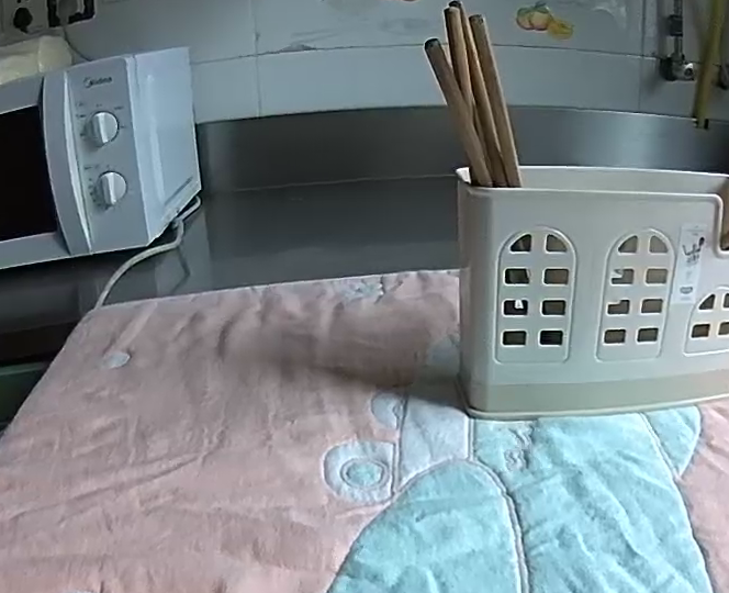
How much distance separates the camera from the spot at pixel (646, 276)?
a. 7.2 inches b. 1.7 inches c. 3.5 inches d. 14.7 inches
d
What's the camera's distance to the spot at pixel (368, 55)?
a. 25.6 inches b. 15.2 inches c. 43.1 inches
c
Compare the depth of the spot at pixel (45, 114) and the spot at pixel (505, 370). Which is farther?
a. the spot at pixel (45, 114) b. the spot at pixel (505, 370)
a
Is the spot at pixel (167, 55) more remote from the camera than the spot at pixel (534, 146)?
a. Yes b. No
b
